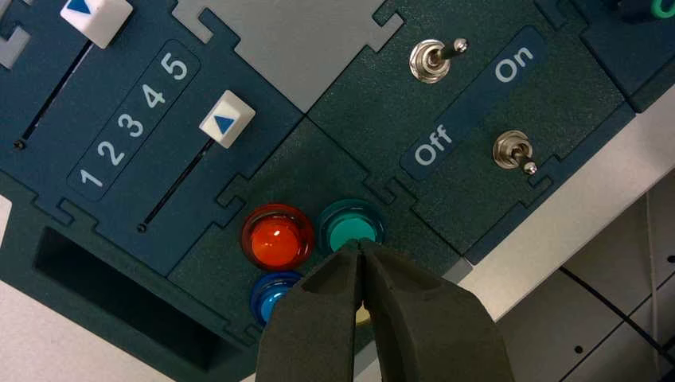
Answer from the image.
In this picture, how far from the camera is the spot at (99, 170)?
0.142 meters.
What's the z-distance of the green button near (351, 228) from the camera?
0.148 meters.
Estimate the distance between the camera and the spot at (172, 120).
0.138 meters.
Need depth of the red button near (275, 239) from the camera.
0.147 meters.
